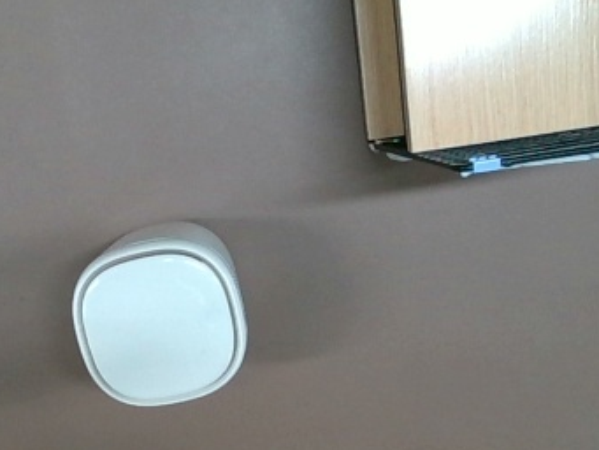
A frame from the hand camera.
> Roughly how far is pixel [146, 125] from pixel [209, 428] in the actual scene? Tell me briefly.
The vector from pixel [146, 125] to pixel [209, 428] has a length of 313 mm.
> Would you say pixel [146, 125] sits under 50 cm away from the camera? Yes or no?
No
